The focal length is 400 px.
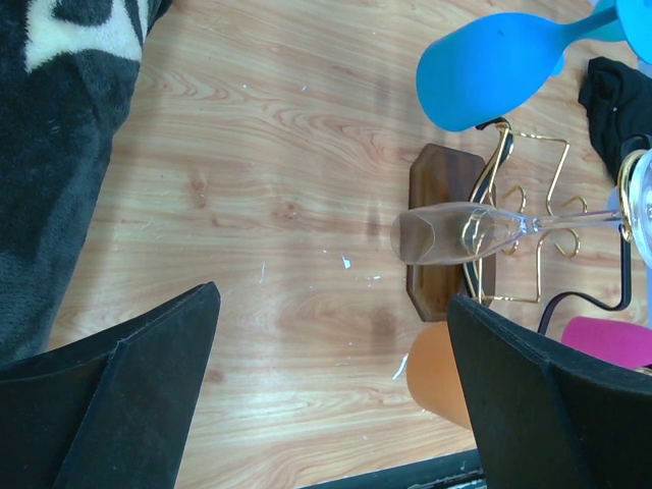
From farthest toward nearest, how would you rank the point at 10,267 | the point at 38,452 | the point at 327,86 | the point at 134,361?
the point at 327,86 > the point at 10,267 > the point at 134,361 > the point at 38,452

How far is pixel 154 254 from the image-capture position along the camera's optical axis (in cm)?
34.6

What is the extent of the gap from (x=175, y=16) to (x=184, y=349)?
0.364 metres

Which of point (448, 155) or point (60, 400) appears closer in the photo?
point (60, 400)

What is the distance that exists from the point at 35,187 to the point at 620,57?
3.000 feet

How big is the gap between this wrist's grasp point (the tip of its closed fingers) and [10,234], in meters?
0.146

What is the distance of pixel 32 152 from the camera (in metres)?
0.173

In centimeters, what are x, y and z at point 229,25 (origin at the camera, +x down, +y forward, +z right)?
(-21.9, 38.9, -10.1)

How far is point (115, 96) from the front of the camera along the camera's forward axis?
0.726 ft

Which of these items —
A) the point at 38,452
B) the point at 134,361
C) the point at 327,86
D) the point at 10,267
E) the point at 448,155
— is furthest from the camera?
the point at 448,155

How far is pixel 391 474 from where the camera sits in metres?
0.443

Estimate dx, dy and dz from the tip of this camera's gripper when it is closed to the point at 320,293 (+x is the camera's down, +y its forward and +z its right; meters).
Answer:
(0.029, 0.267, -0.012)

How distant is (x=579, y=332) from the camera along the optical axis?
1.473ft

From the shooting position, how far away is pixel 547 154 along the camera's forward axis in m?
0.603

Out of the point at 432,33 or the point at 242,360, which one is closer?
the point at 242,360

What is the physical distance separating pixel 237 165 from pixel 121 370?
0.324 metres

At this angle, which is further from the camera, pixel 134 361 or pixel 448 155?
pixel 448 155

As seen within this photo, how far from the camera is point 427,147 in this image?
0.490 meters

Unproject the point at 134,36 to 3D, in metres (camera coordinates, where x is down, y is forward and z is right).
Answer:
(-0.116, 0.215, -0.108)

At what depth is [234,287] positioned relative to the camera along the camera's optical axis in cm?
37.6

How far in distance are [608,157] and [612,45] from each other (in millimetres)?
223

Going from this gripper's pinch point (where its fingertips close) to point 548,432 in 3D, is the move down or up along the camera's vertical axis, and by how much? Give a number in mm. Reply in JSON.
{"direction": "down", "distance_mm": 18}

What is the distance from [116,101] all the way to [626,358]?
0.486 meters

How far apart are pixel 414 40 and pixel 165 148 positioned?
1.104 ft

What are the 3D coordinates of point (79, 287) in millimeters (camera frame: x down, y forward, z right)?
(32, 318, -204)

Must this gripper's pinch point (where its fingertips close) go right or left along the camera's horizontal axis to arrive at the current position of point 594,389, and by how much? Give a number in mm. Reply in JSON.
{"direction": "right", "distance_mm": 44}

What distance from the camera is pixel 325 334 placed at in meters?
0.415
